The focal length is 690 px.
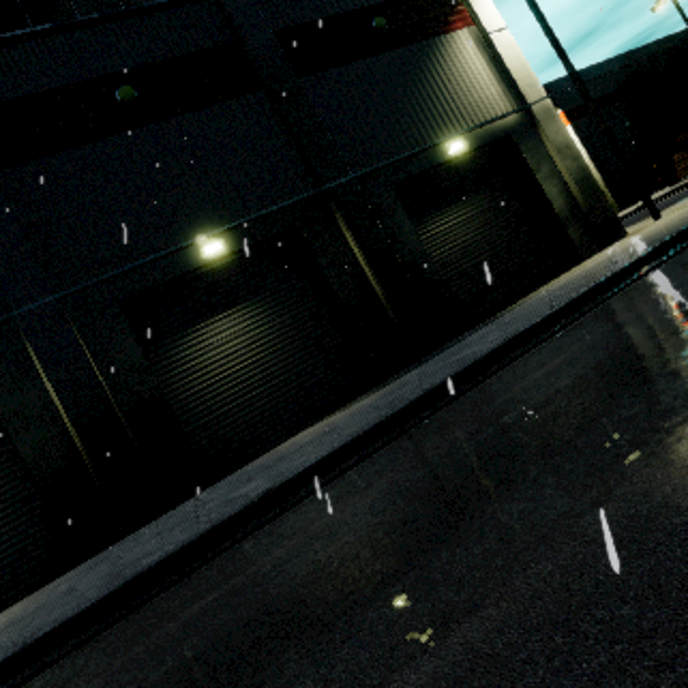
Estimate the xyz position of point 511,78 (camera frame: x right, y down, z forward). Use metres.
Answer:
(4.98, -8.08, 21.21)

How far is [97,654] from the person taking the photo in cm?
660

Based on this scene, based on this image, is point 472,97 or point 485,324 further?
point 472,97

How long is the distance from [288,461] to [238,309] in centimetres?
559

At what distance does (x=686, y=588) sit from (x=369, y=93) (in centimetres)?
1776

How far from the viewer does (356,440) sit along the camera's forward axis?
9.81 metres

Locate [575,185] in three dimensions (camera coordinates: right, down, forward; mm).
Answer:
(6852, -4775, 21196)

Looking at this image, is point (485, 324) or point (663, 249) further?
point (485, 324)

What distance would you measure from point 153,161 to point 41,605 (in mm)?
9782

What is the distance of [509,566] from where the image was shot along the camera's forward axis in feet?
12.8

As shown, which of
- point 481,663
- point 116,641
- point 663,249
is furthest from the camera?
point 663,249

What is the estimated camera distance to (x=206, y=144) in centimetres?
1614

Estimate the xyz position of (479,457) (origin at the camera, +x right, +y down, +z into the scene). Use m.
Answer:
(1.22, 1.04, 6.47)

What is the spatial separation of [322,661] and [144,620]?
379 cm

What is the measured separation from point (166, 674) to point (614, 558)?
3605 mm

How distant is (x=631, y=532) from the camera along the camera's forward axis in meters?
3.57

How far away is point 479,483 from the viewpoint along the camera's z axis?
5689 mm

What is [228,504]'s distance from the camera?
393 inches

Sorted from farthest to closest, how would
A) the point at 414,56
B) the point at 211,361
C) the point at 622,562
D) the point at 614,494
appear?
the point at 414,56, the point at 211,361, the point at 614,494, the point at 622,562

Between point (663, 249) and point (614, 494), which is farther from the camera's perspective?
point (663, 249)

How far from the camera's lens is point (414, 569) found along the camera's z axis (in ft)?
15.0

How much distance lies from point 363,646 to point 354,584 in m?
1.03

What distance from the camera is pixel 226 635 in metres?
5.19
